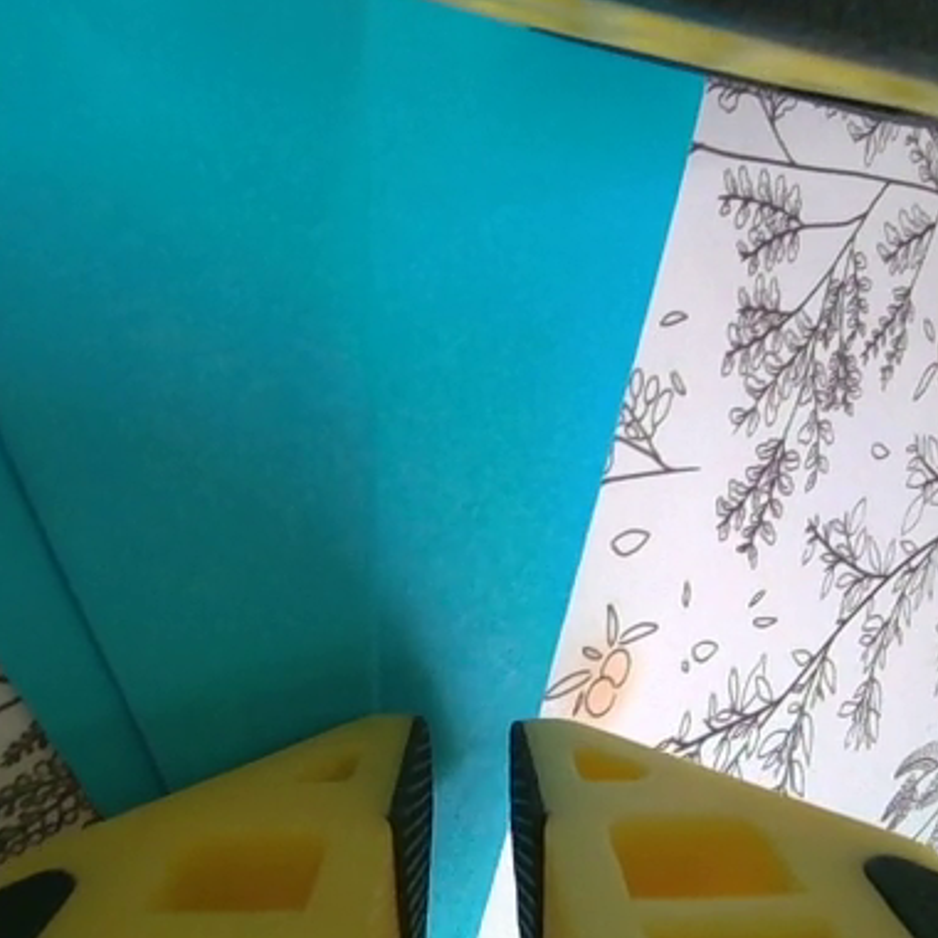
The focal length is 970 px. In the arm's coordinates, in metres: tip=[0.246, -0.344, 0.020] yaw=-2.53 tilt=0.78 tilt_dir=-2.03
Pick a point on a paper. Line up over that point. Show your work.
Paper: pixel (270, 309)
Where the gripper would land: (430, 740)
Gap right in the picture ≈ -0.016 m
Gap up in the picture ≈ 0.044 m
Picture right, in the arm's axes = (cos(yaw), sin(yaw)) = (cos(-2.53), sin(-2.53)) = (-0.819, -0.574)
Picture up, in the arm's axes = (-sin(yaw), cos(yaw)) = (0.574, -0.819)
Move = gap right · picture right + gap up · picture up = -0.016 · (-0.819, -0.574) + 0.044 · (0.574, -0.819) = (0.038, -0.027) m
New position = tip + move = (0.246, -0.344) + (0.038, -0.027) = (0.284, -0.371) m
Distance to move = √(0.038² + (-0.027)²) = 0.047 m
Lined up before the move (within 0.02 m)? 0.047 ≥ 0.02, so no
